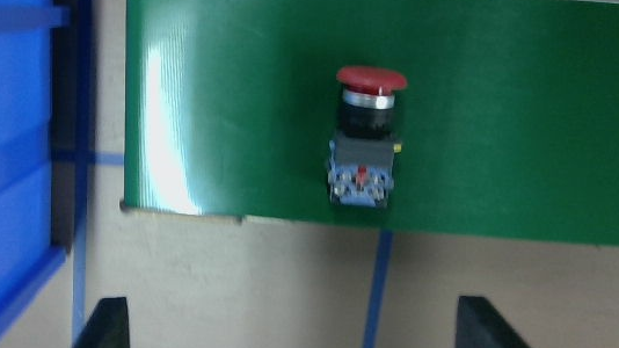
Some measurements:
In this image, is the red button less than 35 cm from the tips of the fingers? Yes or no?

Yes.

